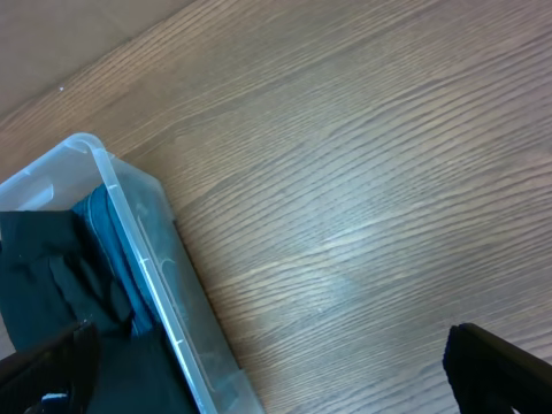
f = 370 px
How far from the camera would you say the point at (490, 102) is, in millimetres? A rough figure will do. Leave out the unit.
409
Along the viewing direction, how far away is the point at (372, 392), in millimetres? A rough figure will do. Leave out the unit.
409
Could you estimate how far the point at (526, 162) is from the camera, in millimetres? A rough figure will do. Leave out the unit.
394
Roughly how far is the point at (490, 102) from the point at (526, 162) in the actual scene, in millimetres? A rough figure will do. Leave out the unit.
75
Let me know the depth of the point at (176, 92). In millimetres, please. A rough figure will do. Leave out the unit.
509
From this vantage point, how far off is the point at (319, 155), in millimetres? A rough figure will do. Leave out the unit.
451
